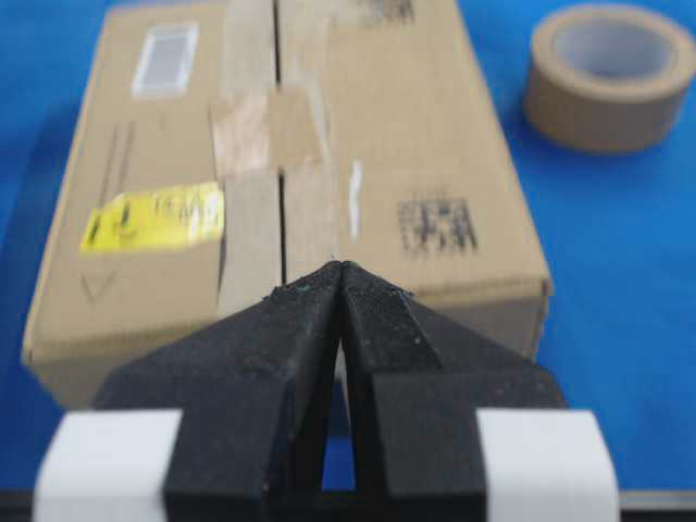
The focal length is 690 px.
camera distance the surface at (24, 94) minus the surface at (194, 214)	247 mm.
the surface at (545, 340) vs the surface at (16, 135) farther	The surface at (16, 135).
estimated 3D distance, the surface at (16, 135) to the surface at (24, 94)	53 mm.
greater camera distance (the surface at (152, 96), the surface at (487, 33))	The surface at (487, 33).
